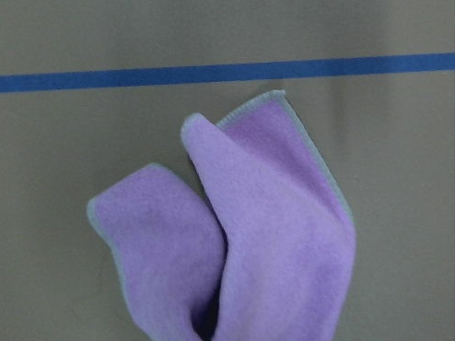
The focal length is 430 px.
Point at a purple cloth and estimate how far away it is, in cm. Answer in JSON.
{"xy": [235, 279], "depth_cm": 18.1}
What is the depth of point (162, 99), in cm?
25.6
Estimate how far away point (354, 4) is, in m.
0.248
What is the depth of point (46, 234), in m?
0.267
